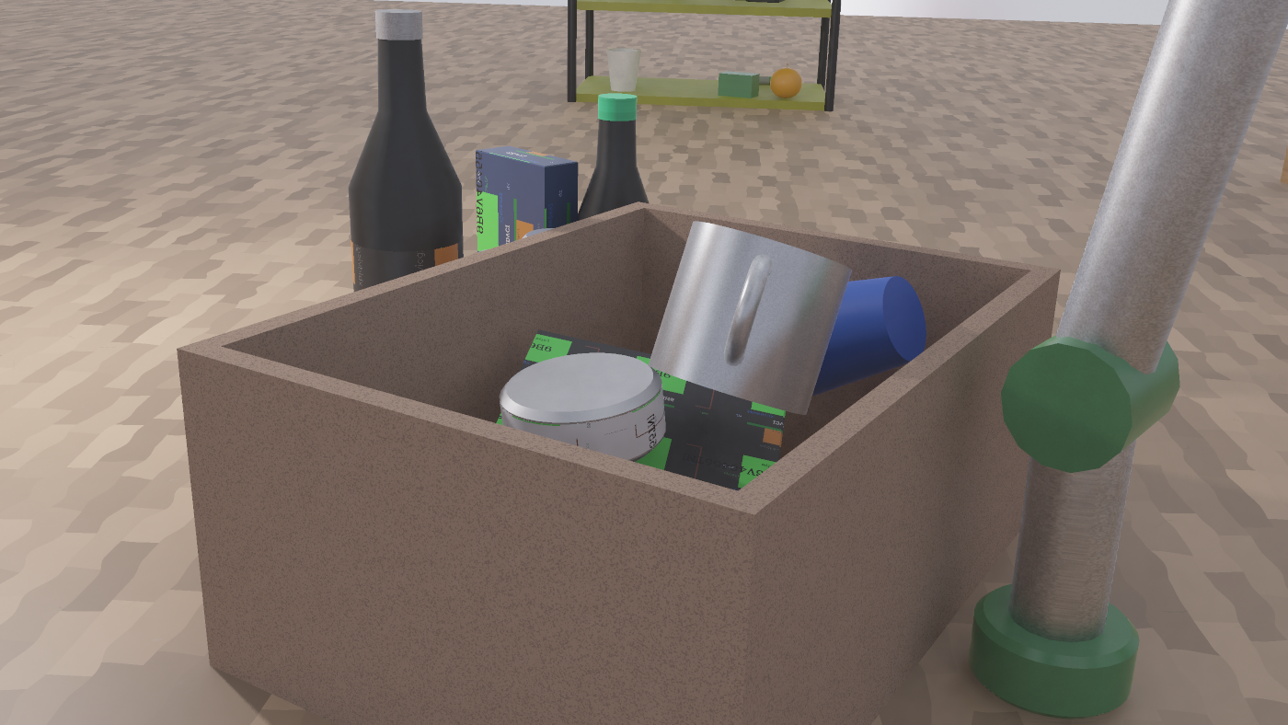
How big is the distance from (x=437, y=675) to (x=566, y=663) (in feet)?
0.246

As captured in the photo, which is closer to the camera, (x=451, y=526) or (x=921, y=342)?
(x=451, y=526)

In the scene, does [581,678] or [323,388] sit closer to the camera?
[581,678]

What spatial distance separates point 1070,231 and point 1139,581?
932 mm

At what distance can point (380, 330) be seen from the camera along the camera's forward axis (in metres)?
0.681

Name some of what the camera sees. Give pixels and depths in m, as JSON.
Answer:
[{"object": "can", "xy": [589, 403], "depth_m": 0.630}]

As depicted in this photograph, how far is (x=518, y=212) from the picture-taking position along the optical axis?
102.5cm

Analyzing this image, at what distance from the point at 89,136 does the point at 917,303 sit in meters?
1.715

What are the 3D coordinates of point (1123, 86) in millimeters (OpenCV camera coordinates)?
(1154, -663, 3041)

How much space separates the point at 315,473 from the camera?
0.556 metres

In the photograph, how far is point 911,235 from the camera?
5.105ft

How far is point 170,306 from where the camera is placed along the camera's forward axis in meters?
1.206

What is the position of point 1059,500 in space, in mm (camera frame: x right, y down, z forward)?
(196, 65, 597)

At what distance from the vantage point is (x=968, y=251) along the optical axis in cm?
148.5

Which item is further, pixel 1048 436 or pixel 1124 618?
pixel 1124 618

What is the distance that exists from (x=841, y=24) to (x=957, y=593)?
418.6cm

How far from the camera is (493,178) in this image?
3.408 feet

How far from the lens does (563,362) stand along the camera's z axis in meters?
0.683
